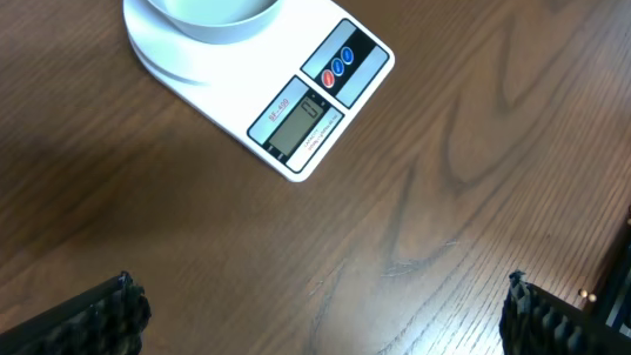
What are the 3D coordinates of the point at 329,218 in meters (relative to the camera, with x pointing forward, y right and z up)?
(0.327, 0.012, -0.034)

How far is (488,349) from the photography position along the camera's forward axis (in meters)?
0.318

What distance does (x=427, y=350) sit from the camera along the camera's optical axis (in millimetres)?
313

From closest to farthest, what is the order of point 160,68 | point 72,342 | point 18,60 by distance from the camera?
point 72,342 < point 160,68 < point 18,60

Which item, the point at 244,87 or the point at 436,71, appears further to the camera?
the point at 436,71

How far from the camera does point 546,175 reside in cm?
35.3

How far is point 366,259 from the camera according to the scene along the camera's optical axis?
323 millimetres

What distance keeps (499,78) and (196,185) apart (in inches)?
11.96

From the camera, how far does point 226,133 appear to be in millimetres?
333

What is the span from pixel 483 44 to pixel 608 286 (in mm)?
253

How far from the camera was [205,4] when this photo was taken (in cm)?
31.5

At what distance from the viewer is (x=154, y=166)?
0.322 meters

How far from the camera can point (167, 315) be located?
30.1 cm

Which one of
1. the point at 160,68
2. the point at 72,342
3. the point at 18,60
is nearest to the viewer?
the point at 72,342

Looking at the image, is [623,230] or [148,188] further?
[623,230]

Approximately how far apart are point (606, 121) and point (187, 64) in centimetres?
40.2

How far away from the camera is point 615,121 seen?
0.371 meters

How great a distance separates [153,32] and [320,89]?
0.464ft

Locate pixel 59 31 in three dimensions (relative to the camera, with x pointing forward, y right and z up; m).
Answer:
(0.338, -0.226, 0.129)

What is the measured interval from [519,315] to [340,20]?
305 mm

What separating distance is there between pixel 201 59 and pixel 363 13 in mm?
166

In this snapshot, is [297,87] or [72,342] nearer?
[72,342]

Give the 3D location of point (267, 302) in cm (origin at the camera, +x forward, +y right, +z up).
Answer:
(31.0, -3.8, -10.0)
